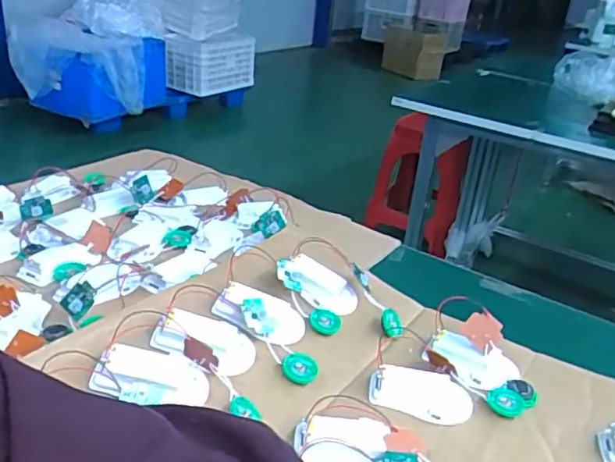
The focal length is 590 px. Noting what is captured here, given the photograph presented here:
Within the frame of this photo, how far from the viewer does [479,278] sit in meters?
0.653

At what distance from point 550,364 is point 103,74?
2.591 m

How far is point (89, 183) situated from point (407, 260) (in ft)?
1.358

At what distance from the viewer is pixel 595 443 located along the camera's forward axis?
0.440 m

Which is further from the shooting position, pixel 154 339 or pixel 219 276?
pixel 219 276

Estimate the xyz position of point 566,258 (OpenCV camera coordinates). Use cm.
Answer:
(79.7, 8.5, 181.2)

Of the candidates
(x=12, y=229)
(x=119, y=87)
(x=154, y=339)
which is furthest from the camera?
(x=119, y=87)

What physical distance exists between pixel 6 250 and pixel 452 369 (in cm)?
47.6

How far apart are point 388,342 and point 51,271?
331mm

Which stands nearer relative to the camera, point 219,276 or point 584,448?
point 584,448

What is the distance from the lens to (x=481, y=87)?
1673 mm

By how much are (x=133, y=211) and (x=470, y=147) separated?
1.561 metres

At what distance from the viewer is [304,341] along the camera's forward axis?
0.511 meters

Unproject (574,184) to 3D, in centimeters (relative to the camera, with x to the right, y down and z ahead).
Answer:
(114.1, -19.9, 251.8)

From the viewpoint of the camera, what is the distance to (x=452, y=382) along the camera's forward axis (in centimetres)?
47.6

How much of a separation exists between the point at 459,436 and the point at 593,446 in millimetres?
101

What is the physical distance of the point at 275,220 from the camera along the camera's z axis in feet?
2.061

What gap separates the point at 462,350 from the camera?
0.503 meters

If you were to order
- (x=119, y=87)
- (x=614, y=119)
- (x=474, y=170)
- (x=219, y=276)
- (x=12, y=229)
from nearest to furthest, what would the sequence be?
(x=219, y=276), (x=12, y=229), (x=614, y=119), (x=474, y=170), (x=119, y=87)

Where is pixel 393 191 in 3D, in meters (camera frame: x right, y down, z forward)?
(0.328, -0.150, 2.239)

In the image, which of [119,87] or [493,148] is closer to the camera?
[493,148]

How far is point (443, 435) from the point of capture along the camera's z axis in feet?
1.435

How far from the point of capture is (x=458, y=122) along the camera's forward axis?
129.4cm
